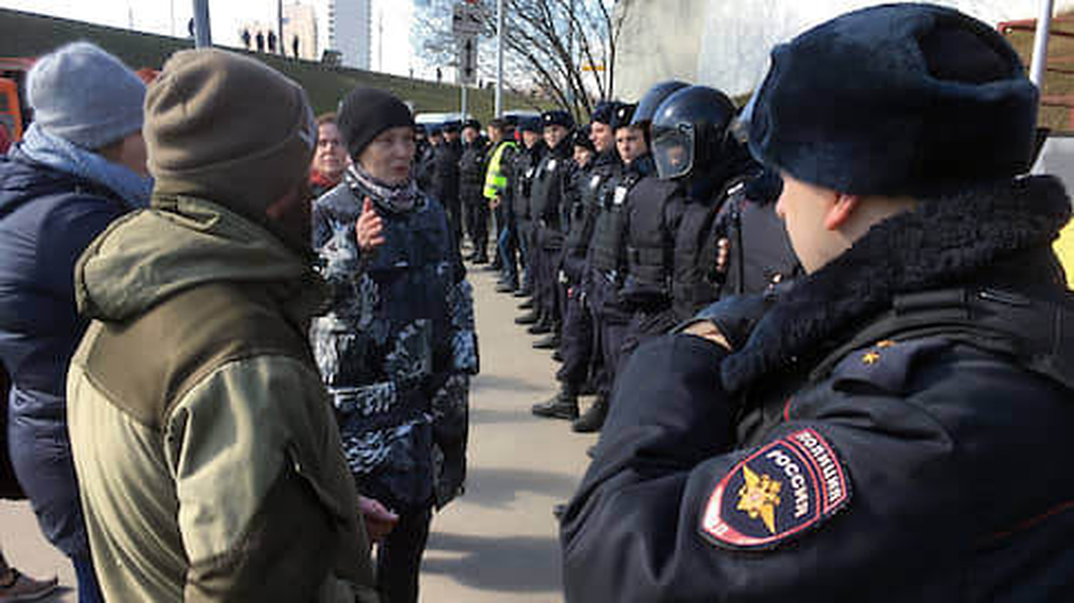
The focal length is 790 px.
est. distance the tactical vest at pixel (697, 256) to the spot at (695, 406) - 1.77 m.
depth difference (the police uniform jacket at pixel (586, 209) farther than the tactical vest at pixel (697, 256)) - 1.30 m.
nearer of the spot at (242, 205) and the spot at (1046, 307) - The spot at (1046, 307).
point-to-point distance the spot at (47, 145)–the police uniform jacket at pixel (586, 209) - 2.65 m.
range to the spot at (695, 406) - 1.03 m.
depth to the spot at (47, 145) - 1.75 m.
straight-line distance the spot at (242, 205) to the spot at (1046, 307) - 1.10 m.
